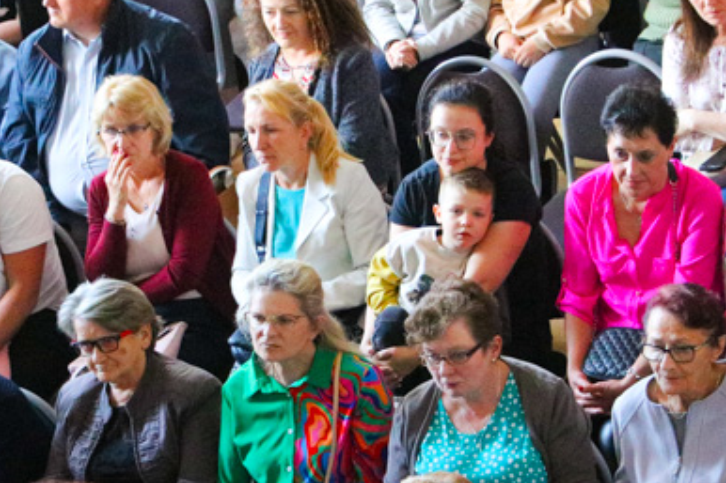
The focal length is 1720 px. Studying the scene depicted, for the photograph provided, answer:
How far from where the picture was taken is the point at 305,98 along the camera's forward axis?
4.39 meters

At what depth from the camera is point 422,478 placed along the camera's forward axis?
312 cm

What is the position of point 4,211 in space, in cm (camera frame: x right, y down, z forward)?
(-91, -8, 452)

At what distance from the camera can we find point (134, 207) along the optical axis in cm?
458

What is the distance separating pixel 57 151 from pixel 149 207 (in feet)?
2.37

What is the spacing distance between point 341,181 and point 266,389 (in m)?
0.84

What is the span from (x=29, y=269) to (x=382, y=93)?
1.35 metres

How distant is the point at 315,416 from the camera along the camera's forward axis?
3673mm

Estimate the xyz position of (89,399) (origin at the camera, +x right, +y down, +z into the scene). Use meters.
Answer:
(-0.60, 0.35, 3.88)

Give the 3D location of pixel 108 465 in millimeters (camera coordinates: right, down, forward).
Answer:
(-560, 494, 3852)

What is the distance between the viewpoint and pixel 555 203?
4559mm

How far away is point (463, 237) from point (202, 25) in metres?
1.97

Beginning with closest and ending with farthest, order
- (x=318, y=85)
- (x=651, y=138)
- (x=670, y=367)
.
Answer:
(x=670, y=367), (x=651, y=138), (x=318, y=85)

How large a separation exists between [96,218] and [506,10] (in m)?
1.47

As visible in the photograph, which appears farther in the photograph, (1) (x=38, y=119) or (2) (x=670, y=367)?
(1) (x=38, y=119)

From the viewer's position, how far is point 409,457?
3532 millimetres

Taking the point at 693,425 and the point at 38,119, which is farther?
the point at 38,119

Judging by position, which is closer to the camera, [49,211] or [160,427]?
[160,427]

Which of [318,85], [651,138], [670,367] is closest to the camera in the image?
[670,367]

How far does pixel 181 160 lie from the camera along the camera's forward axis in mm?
4563

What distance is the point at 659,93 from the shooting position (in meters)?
3.98

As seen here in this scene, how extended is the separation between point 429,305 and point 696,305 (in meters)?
0.53

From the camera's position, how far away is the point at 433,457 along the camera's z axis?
350cm
